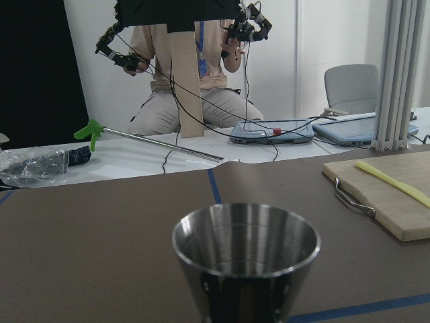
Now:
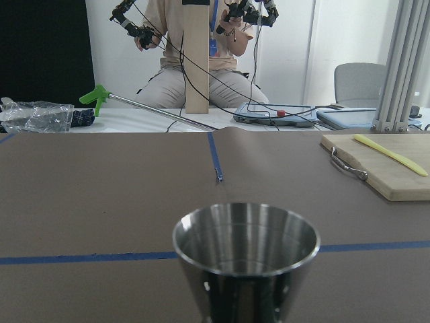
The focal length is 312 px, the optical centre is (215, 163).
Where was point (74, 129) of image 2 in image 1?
[72, 169]
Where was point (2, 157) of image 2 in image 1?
[2, 223]
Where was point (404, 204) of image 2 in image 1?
[417, 243]
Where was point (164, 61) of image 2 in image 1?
[155, 84]
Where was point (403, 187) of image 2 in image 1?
[413, 225]
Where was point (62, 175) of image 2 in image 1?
[65, 241]
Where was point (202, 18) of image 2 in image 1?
[189, 44]
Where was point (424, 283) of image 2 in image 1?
out of view
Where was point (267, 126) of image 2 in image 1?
[264, 146]
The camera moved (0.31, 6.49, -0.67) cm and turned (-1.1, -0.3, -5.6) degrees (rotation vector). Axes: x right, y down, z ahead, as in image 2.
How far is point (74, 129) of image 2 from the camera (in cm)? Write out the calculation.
Match in image 1: (72, 169)
Lens distortion: small
Corrected for the turn = (72, 169) rotated by (1.1, 0.3, 5.6) degrees = (74, 149)
Parallax in y = 149 - 129 = 20 px
Pixels from centre = 149 - 163 = -14 px
Depth = (focal length * move down - pixels from centre * move ahead) / parallax = (312 * 6.49 - (-14) * (-0.67)) / 20 = (2024.88 - 9.38) / 20 = 2015.5 / 20 = 100.8 cm
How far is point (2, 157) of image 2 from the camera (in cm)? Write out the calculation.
Match in image 1: (2, 223)
Lens distortion: small
Corrected for the turn = (2, 223) rotated by (1.1, 0.3, 5.6) degrees = (0, 196)
Parallax in y = 196 - 157 = 39 px
Pixels from centre = 196 - 163 = 33 px
Depth = (focal length * move down - pixels from centre * move ahead) / parallax = (312 * 6.49 - 33 * (-0.67)) / 39 = (2024.88 - (-22.11)) / 39 = 2046.99 / 39 = 52.5 cm
